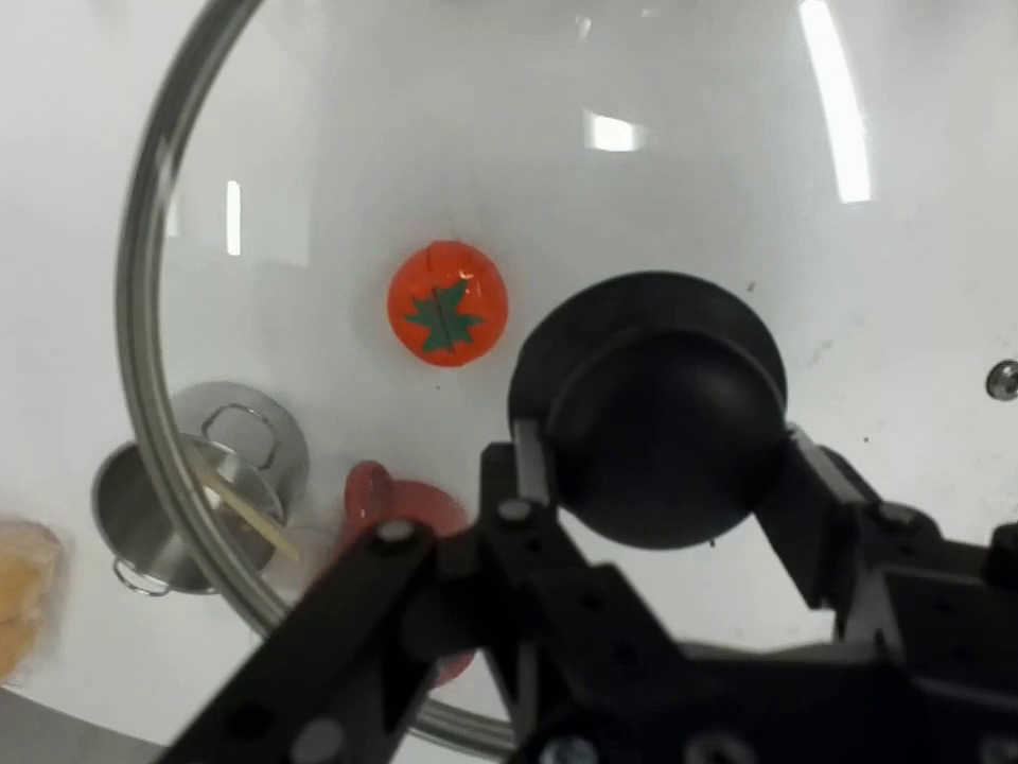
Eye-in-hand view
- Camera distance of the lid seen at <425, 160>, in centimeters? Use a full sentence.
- In camera coordinates, the lid seen at <425, 160> has a depth of 38.6 centimeters.
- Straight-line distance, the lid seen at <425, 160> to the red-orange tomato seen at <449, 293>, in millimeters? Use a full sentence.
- The segment joining the lid seen at <425, 160> and the red-orange tomato seen at <449, 293> has a length of 68 millimeters.
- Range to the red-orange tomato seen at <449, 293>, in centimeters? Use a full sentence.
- Relative to the camera, the red-orange tomato seen at <449, 293> sits at a depth of 37.8 centimeters.
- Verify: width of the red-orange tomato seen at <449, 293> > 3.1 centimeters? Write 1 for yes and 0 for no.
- 1
